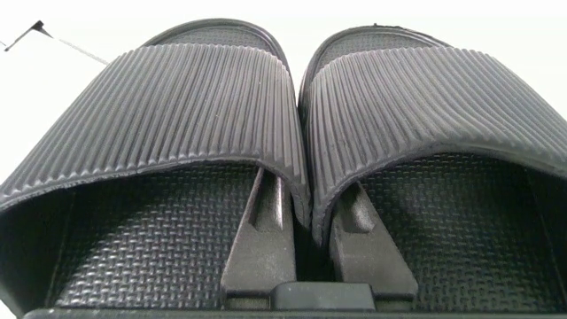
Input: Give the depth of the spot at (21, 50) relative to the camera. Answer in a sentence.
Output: Seen from the camera, the spot at (21, 50) lies at a depth of 1.66 m.
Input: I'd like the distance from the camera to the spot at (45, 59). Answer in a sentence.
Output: The picture puts the spot at (45, 59) at a depth of 1.61 m.
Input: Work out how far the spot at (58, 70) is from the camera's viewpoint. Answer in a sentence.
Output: Seen from the camera, the spot at (58, 70) lies at a depth of 1.57 m.
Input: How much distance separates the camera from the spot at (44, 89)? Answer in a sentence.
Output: From the lens, the spot at (44, 89) is about 1.54 m away.
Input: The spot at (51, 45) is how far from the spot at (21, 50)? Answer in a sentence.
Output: Between the spot at (21, 50) and the spot at (51, 45), the distance is 0.19 m.
